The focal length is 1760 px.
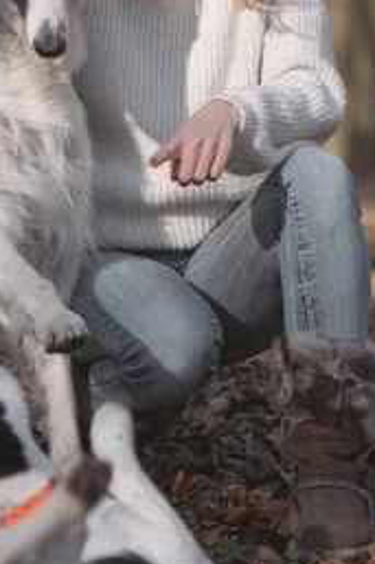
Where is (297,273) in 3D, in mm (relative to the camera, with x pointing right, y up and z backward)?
(287, 23, -4602)

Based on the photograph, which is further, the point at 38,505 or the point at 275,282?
the point at 275,282

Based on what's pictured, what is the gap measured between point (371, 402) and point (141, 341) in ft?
2.09

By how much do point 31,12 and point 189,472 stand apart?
1543 millimetres

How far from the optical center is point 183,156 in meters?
4.39

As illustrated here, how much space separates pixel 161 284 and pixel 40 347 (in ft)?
1.40

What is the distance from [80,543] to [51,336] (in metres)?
0.93

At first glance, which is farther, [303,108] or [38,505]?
[303,108]

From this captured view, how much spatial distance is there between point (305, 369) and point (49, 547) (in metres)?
1.41

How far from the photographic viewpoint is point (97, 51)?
4.88 metres

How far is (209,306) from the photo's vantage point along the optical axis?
4889 mm

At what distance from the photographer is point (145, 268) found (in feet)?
16.0

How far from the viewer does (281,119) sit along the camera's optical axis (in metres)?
4.70

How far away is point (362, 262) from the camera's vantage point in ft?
15.1

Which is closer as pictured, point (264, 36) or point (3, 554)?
point (3, 554)

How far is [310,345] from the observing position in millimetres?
4523

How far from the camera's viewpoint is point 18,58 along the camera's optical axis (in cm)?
459

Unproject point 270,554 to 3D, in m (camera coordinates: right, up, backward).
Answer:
(0.21, -0.68, -4.46)

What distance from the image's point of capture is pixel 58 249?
4681mm

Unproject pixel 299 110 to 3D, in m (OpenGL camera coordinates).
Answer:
(0.30, 0.46, -4.74)

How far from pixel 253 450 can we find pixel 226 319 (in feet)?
2.20
